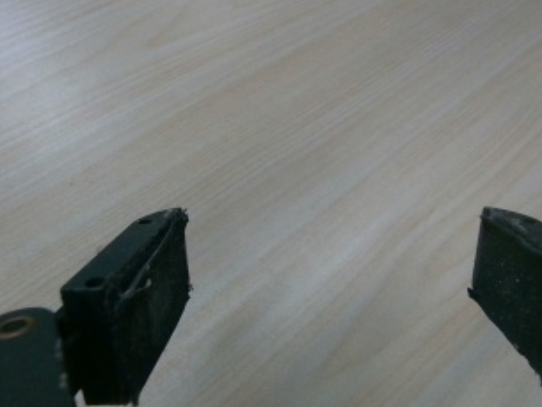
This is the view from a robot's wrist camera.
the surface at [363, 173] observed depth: 15.2 cm
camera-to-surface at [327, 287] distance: 12.6 cm
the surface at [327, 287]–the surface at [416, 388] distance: 3.9 cm
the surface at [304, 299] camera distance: 12.4 cm
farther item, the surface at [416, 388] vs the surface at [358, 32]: The surface at [358, 32]
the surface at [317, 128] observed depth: 16.7 cm
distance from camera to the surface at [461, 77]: 18.2 cm
